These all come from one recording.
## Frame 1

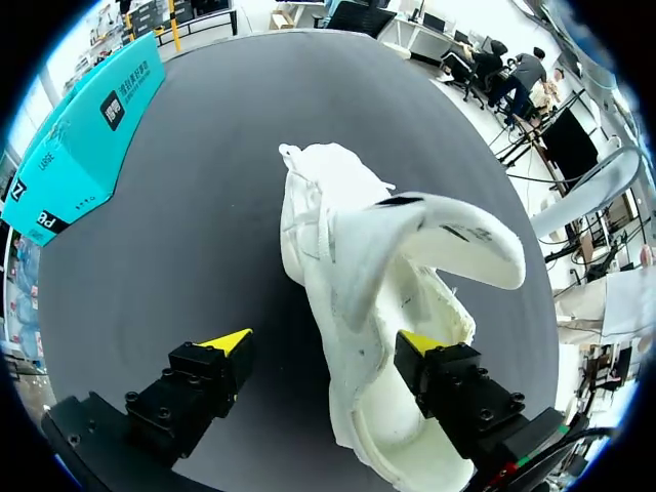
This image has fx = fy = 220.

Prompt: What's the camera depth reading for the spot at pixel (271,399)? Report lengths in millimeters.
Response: Its depth is about 151 mm.

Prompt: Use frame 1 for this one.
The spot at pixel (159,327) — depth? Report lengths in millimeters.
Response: Roughly 152 mm from the viewpoint.

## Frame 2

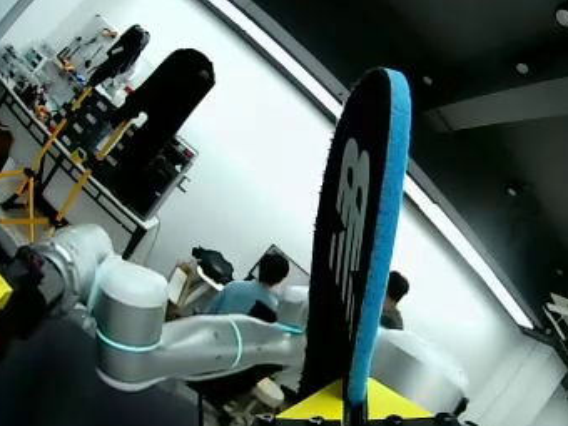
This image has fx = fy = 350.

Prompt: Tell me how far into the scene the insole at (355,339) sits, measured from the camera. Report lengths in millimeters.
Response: About 94 mm.

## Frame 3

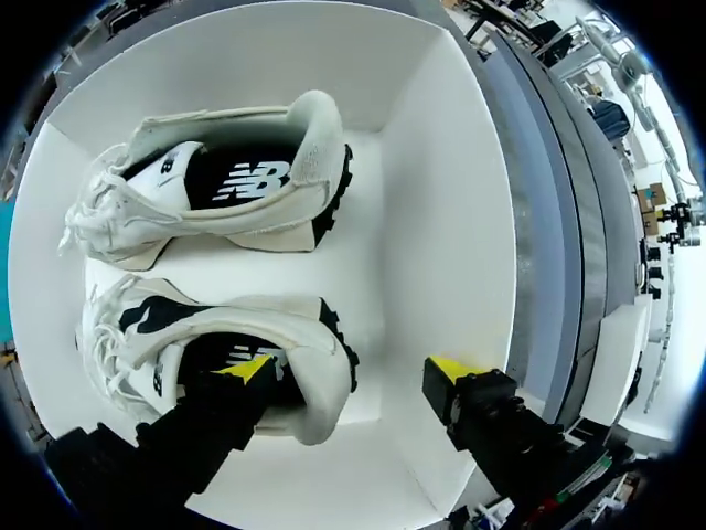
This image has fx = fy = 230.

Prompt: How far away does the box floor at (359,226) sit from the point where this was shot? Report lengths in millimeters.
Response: 207 mm, roughly.

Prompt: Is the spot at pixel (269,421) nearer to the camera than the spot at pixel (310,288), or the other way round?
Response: Should be the spot at pixel (269,421).

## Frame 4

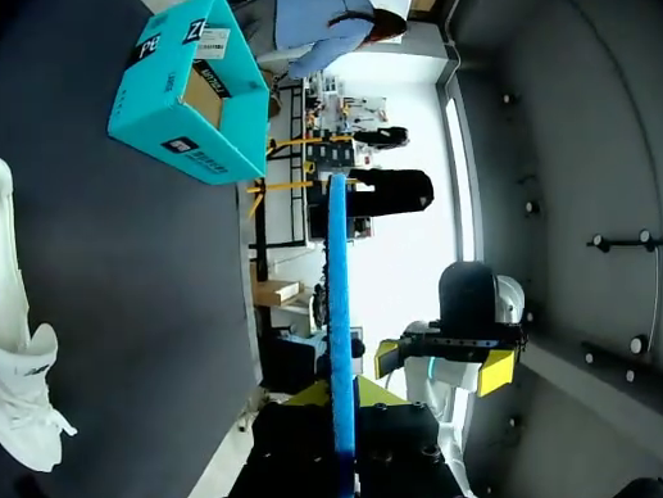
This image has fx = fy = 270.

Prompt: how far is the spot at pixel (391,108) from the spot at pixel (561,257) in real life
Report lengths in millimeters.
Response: roughly 2781 mm

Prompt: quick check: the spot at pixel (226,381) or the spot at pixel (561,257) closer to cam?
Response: The spot at pixel (226,381), I think.

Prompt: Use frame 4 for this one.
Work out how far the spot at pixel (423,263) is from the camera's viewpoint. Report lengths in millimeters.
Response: The spot at pixel (423,263) sits about 3115 mm away.

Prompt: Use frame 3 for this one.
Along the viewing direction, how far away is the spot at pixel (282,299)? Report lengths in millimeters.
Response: Around 189 mm.

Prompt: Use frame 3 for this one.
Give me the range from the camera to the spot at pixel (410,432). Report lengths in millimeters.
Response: 147 mm from the camera.

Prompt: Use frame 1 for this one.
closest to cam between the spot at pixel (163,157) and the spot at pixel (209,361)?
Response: Closer: the spot at pixel (209,361)

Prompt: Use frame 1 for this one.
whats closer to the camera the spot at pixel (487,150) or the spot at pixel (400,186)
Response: The spot at pixel (400,186) is nearer.

